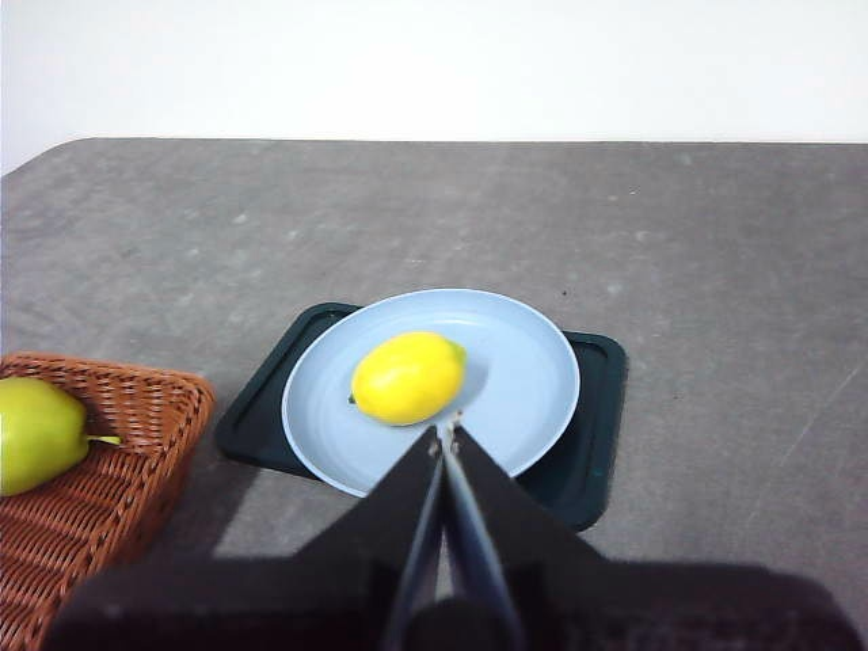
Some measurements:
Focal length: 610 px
**Please check if the lemon at (404, 376)'s width goes beyond 40 millimeters.**
yes

**Straight-line distance, the plate at (522, 373) to the lemon at (404, 376)? Use millimetres. A rough figure will do.**
It's about 95 millimeters.

